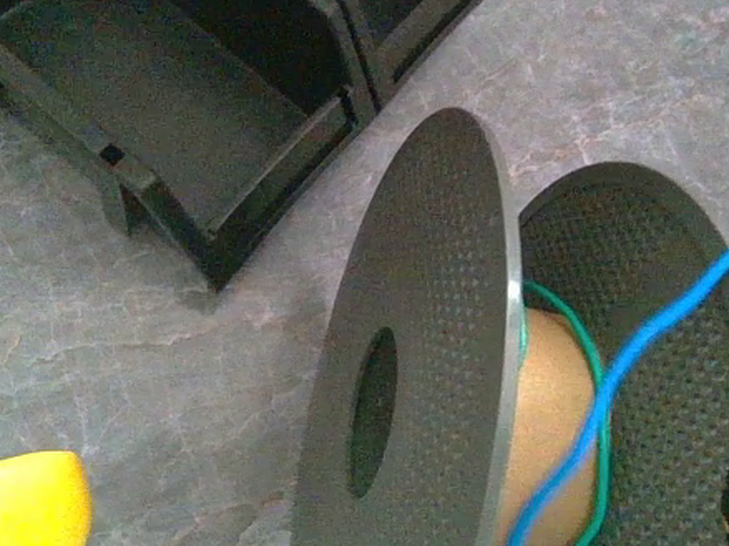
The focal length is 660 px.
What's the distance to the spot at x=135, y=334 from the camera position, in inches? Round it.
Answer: 12 in
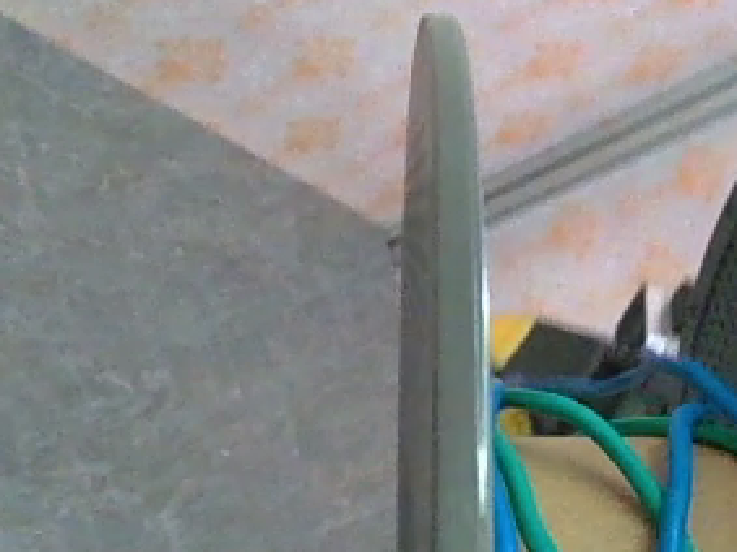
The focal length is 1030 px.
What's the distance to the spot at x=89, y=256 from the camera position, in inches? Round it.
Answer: 23 in
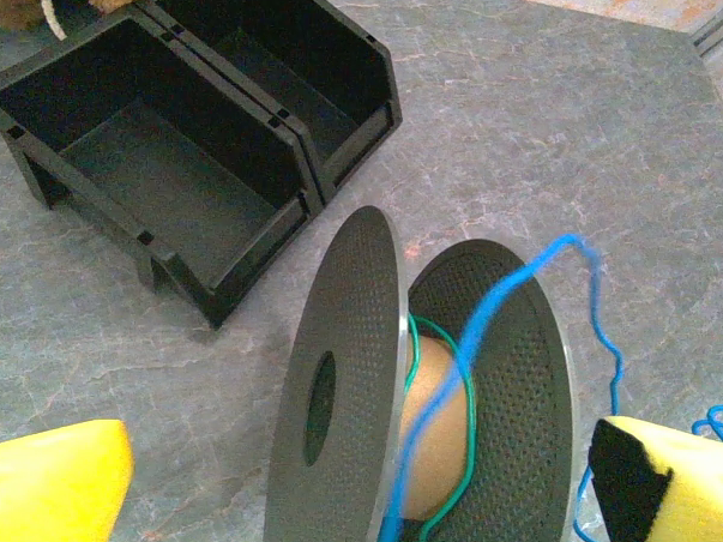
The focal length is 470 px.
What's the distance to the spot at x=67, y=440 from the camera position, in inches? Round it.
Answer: 3 in
